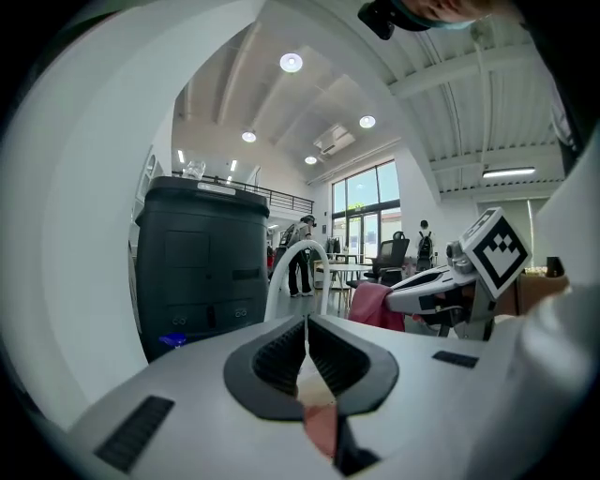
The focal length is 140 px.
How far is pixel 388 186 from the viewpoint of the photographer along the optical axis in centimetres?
433.6

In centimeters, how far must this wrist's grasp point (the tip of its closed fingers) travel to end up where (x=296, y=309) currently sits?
207.4

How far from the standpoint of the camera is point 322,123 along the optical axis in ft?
12.92

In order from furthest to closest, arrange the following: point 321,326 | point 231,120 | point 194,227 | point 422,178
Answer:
1. point 231,120
2. point 422,178
3. point 194,227
4. point 321,326

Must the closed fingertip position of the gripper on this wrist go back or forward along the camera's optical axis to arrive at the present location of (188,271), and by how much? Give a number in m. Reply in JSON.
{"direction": "forward", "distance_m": 0.286}

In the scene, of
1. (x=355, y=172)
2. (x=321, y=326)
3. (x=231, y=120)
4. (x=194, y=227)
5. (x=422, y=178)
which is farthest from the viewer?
(x=355, y=172)

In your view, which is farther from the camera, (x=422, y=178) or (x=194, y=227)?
(x=422, y=178)

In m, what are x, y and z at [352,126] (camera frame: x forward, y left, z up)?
(3.801, -1.684, 3.953)

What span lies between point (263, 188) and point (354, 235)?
4.22 metres

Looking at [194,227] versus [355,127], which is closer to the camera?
[194,227]

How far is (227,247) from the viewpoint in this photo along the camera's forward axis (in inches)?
19.16

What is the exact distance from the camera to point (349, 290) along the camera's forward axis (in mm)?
1496

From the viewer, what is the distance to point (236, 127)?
407.5cm

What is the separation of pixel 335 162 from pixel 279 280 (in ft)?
20.98

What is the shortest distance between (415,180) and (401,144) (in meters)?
1.35

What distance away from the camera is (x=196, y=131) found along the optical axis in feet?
11.42

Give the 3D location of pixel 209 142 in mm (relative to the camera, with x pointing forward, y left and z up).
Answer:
(3928, 3372, 3644)

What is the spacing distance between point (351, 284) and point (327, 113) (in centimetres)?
500.8

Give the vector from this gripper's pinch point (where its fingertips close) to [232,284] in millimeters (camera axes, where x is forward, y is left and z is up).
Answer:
(382, 276, -102)

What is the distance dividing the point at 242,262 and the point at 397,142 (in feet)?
18.08

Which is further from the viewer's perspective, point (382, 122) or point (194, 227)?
point (382, 122)

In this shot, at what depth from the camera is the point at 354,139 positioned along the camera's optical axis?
4.36 meters

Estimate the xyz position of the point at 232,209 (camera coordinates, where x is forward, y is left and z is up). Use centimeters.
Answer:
(49.9, 26.6, 12.9)

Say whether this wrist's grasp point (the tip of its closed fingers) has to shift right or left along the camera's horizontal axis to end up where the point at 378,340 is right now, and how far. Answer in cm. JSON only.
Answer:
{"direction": "right", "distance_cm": 3.2}

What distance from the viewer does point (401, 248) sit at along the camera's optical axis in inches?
57.23

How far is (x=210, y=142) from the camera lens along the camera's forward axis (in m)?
3.92

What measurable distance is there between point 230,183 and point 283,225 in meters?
2.95
